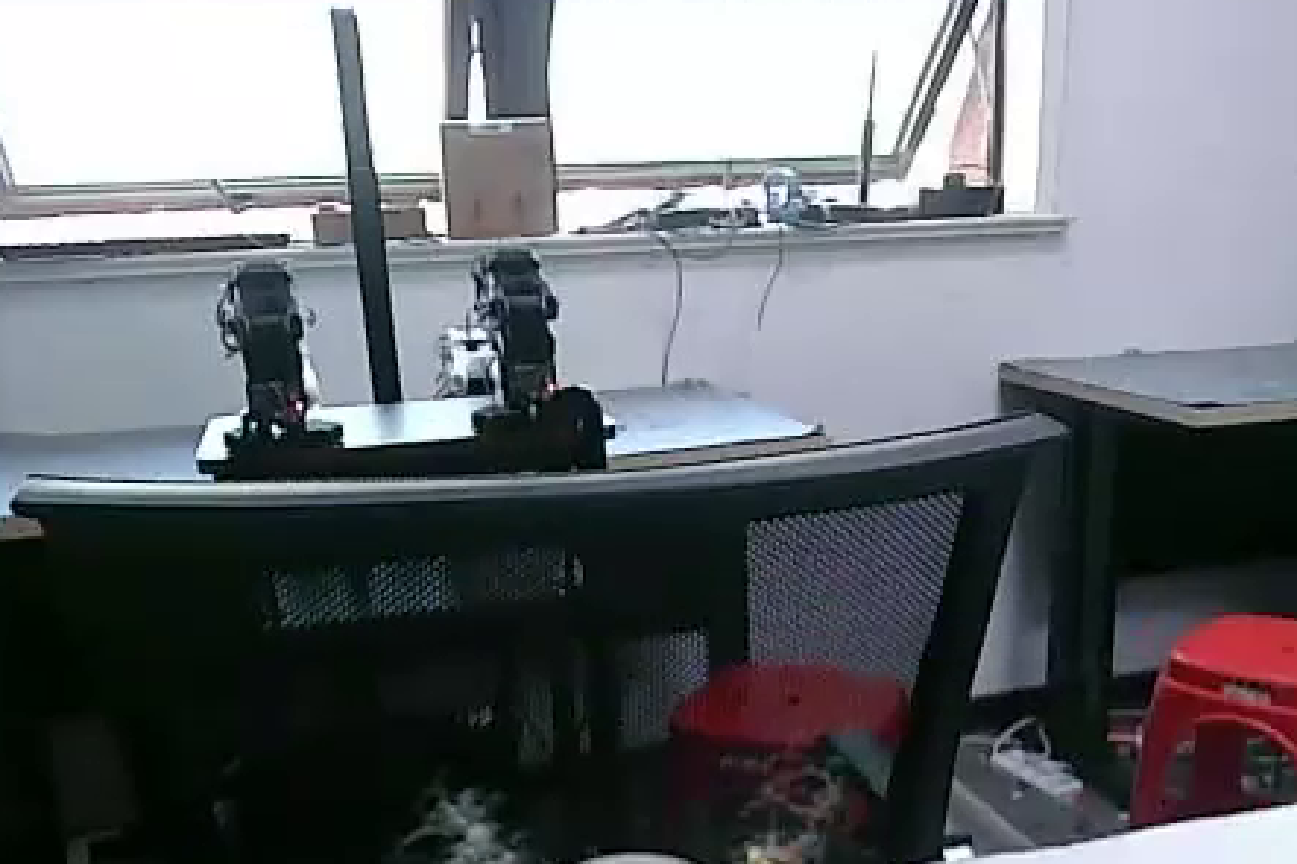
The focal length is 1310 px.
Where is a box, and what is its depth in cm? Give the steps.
Pixel: (496, 159)
Edge pixels: (443, 181), (554, 177)
Size in pixels = √((554 − 443)² + (181 − 177)²) = 111 px
Actual size ≈ 18.1 cm
Distance = focal length × actual size ÷ size in pixels = 1310 × 18.1 ÷ 111 = 213.6 cm
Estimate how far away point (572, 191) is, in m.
2.27
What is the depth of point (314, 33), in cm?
212.6
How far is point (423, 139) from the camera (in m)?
2.20
